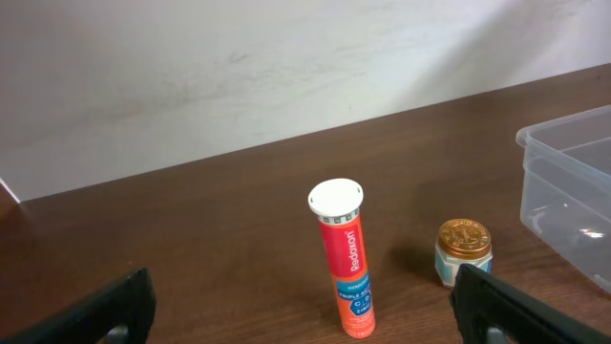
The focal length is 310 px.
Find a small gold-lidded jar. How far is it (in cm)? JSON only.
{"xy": [463, 245], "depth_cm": 24.0}
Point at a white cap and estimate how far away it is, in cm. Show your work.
Position in the image: (336, 196)
Endpoints: (308, 197), (363, 197)
Size in pixels = 363 - 308 = 55 px
Actual size ~ 3.2 cm
Distance = focal length * actual size / size in pixels = 310 * 3.2 / 55 = 18.0 cm
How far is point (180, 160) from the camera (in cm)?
62.1
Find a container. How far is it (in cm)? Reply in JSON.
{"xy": [565, 213], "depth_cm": 25.4}
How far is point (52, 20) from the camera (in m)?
0.488
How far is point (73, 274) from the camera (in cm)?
39.3
